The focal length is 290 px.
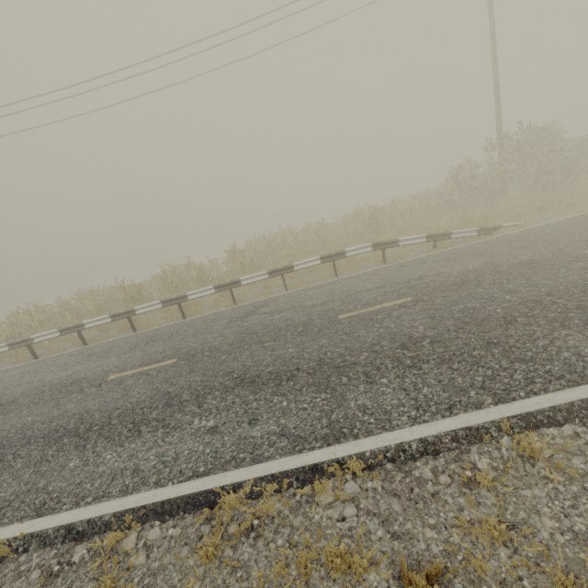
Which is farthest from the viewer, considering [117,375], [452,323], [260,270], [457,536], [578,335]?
[260,270]

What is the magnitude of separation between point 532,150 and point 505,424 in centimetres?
1623

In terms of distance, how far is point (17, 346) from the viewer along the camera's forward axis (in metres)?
11.0

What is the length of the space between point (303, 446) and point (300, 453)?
0.31 ft

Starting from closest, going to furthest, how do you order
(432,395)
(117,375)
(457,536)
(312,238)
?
(457,536) → (432,395) → (117,375) → (312,238)

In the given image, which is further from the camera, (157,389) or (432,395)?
(157,389)

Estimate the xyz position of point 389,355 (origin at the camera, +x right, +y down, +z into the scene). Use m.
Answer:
(1.65, 1.06, 5.09)

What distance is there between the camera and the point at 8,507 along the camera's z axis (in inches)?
164

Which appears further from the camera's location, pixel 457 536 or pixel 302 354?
pixel 302 354

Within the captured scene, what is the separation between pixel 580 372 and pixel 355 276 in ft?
22.3

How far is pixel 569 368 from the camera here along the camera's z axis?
384 centimetres

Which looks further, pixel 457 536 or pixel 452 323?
pixel 452 323

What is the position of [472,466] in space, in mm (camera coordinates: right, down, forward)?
(1920, 1851, 3158)

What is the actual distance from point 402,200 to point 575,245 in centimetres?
1201

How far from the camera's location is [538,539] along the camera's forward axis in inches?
96.9

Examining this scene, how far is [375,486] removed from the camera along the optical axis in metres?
3.22

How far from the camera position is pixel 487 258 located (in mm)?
8117

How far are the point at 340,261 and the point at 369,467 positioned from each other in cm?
1012

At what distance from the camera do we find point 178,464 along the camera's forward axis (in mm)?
4082

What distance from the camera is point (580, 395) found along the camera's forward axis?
3.46m

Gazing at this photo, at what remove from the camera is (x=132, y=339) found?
998cm

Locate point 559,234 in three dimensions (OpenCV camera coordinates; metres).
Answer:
(7.61, -1.70, 8.41)
